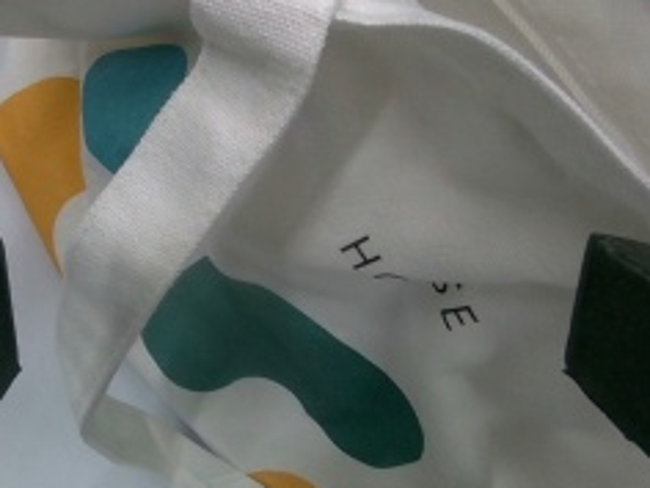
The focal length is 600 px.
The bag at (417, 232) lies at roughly 16.2 centimeters from the camera.
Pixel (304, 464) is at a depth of 25.5 centimeters.
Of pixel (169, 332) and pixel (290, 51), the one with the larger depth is pixel (169, 332).
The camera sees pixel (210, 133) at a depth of 9.5 centimeters.
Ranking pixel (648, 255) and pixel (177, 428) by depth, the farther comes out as pixel (177, 428).
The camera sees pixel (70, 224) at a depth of 25.7 centimeters.
